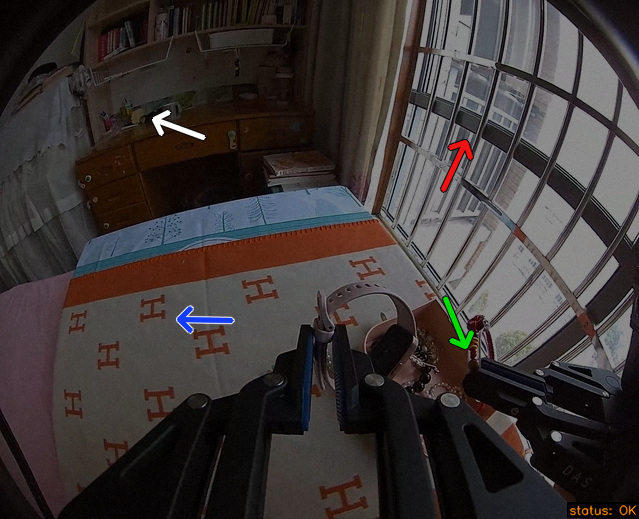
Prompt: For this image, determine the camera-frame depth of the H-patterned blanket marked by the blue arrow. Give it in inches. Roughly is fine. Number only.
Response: 12

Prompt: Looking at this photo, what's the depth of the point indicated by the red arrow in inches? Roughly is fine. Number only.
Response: 23

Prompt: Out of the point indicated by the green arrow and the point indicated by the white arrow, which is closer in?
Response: point indicated by the green arrow

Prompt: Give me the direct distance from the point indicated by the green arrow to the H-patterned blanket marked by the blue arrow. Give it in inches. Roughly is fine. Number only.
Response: 15

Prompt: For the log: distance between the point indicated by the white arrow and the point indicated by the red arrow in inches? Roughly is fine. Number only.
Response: 57

